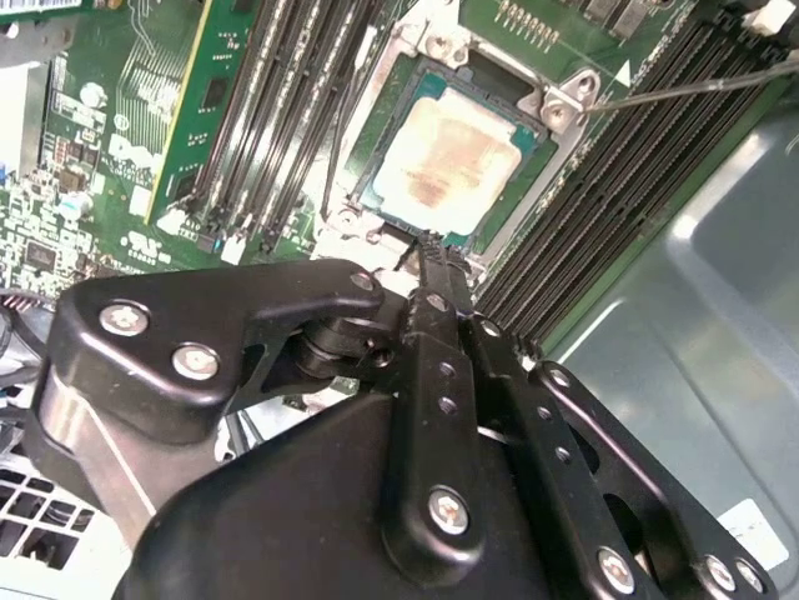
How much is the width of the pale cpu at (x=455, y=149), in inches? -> 1.7 inches
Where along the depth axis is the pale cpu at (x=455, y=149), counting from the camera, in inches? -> 6.8 inches
